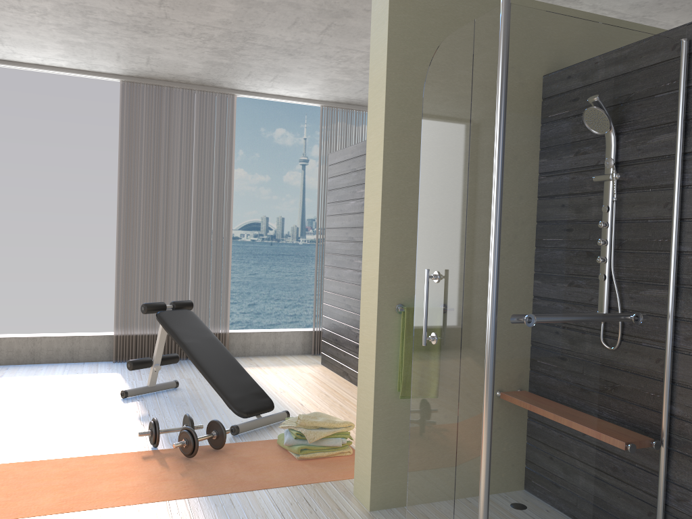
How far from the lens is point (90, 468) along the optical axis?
3190 mm

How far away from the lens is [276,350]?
21.3 ft

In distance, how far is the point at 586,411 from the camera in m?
2.16

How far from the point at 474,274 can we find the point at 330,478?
1639mm

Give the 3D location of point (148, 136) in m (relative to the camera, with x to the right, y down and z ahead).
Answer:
(-1.94, -1.21, 5.89)

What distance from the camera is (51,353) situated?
18.7 feet

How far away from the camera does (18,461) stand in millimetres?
3252

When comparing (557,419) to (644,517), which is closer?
(557,419)

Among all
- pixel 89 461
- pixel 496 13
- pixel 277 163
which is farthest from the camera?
pixel 277 163

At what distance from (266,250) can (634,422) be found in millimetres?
34576

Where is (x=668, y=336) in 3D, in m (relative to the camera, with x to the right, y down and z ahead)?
(1.24, 0.30, 2.30)

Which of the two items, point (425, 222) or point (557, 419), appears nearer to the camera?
point (557, 419)

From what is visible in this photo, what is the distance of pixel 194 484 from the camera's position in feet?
9.97

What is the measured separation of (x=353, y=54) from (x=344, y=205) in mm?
1402

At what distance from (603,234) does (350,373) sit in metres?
3.52

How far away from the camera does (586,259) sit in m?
2.14

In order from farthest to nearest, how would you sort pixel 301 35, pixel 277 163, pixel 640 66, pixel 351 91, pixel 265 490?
1. pixel 277 163
2. pixel 351 91
3. pixel 301 35
4. pixel 265 490
5. pixel 640 66

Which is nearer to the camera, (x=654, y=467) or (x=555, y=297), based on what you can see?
(x=555, y=297)

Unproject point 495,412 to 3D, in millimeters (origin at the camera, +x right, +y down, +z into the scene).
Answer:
(505, 516, 2020)

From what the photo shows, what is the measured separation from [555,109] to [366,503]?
76.5 inches

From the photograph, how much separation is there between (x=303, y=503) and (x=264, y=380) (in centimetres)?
252

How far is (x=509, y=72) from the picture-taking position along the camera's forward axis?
1985 mm

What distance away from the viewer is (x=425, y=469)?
2.38 meters
